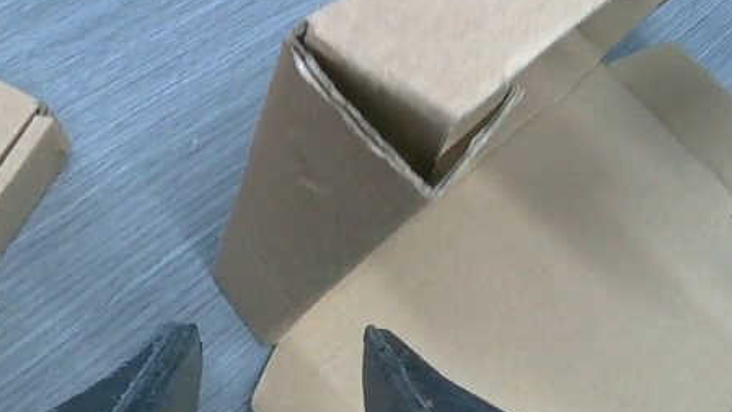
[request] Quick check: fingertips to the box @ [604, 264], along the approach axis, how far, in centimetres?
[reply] 7.6 centimetres
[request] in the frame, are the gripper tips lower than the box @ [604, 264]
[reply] yes
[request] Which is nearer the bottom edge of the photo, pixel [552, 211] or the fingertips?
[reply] the fingertips
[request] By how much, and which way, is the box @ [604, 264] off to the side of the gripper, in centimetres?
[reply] right: 12.4 centimetres
